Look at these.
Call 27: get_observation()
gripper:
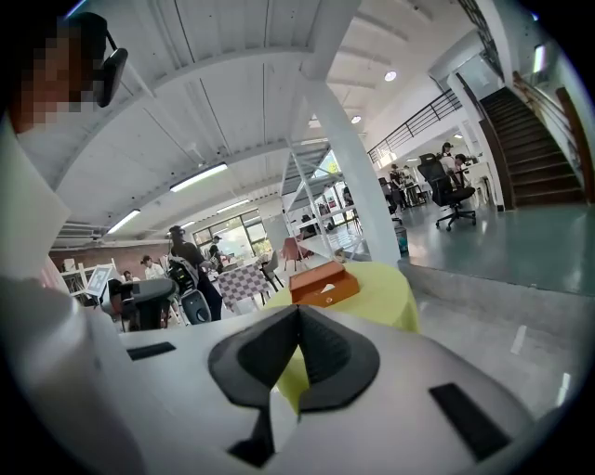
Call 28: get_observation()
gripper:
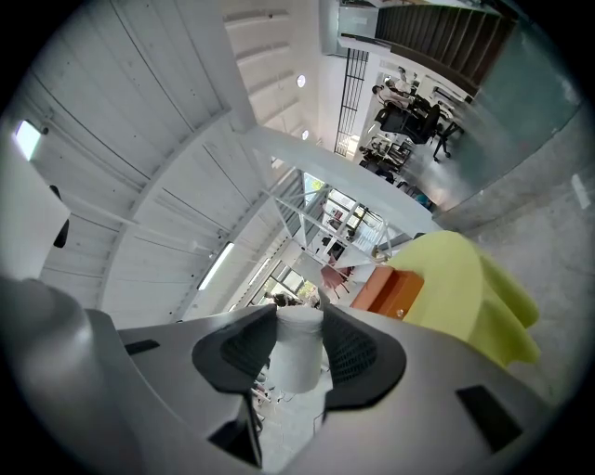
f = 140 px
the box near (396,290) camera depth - 0.43m
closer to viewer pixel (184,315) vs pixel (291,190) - pixel (291,190)
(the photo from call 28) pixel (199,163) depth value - 1.54m
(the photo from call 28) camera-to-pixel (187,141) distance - 1.17m
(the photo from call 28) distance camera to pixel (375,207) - 1.31m
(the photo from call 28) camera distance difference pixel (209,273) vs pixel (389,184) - 1.24m
